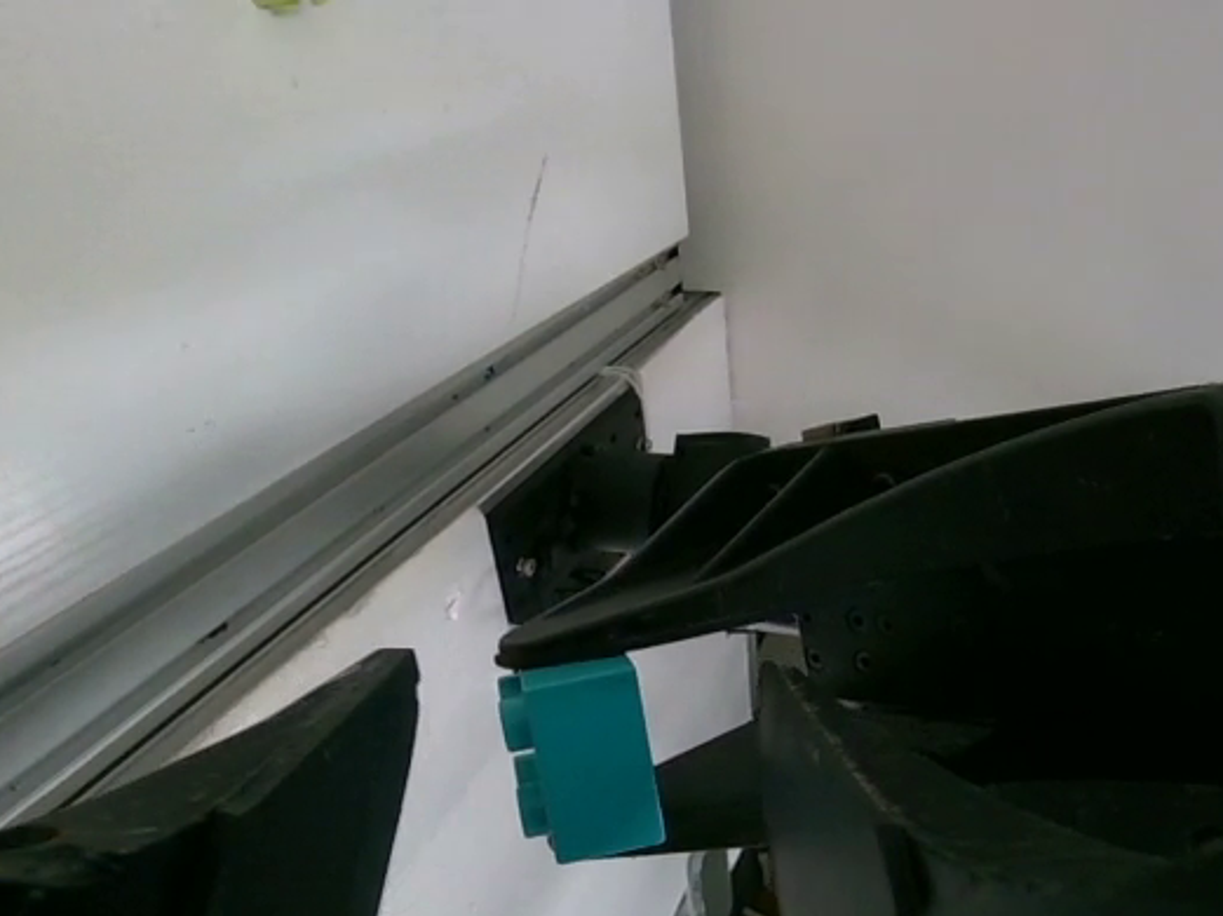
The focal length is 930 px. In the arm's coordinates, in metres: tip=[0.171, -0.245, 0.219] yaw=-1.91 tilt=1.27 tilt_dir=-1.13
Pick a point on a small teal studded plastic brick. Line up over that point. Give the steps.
Small teal studded plastic brick: at (573, 717)
Going straight down, the gripper lands at: (565, 673)
Gap right in the picture ≈ 0.002 m
Gap up in the picture ≈ -0.008 m
Picture right, in the arm's axes = (cos(yaw), sin(yaw)) = (cos(-1.91), sin(-1.91)) = (-0.333, -0.943)
Picture up, in the arm's axes = (-sin(yaw), cos(yaw)) = (0.943, -0.333)
Move = gap right · picture right + gap up · picture up = 0.002 · (-0.333, -0.943) + (-0.008) · (0.943, -0.333) = (-0.008, 0.001) m
Goal = tip + move = (0.171, -0.245) + (-0.008, 0.001) = (0.163, -0.244) m
Distance to move = √((-0.008)² + 0.001²) = 0.008 m
Lined up already (within 0.02 m)? 0.008 < 0.02, so yes
